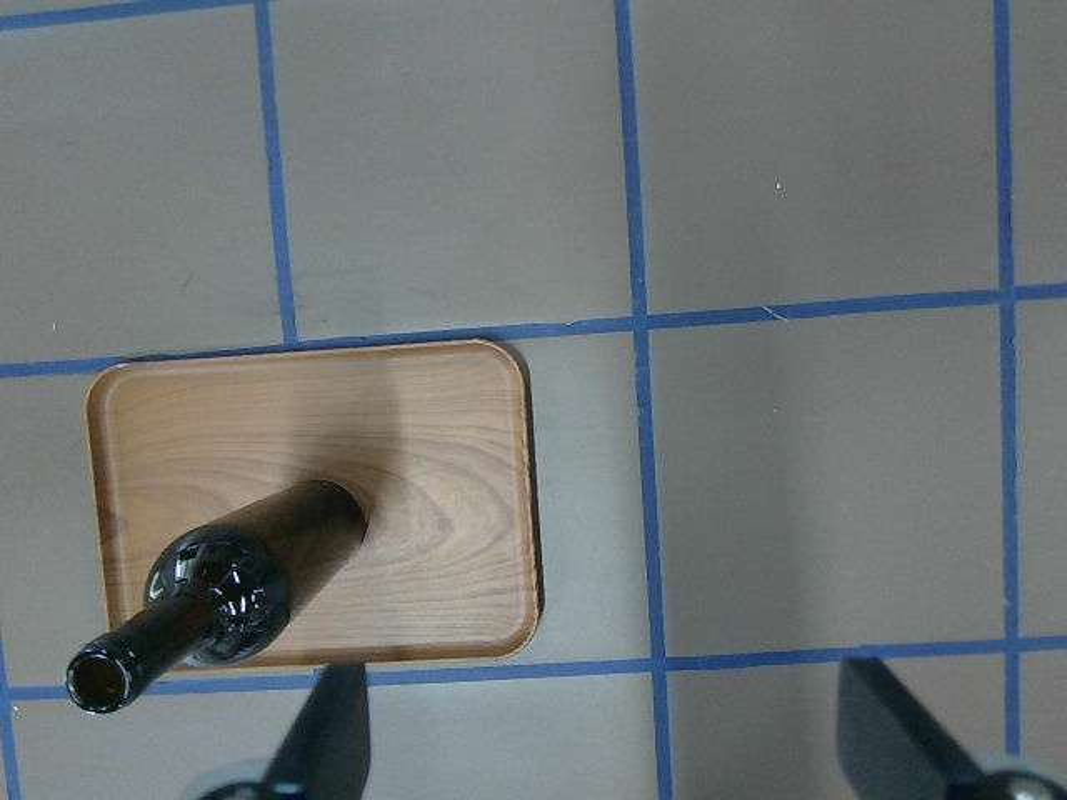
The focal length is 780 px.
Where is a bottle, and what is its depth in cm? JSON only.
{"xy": [227, 584], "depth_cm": 37.4}
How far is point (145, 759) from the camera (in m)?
0.568
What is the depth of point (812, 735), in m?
0.544
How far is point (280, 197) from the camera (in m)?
0.531
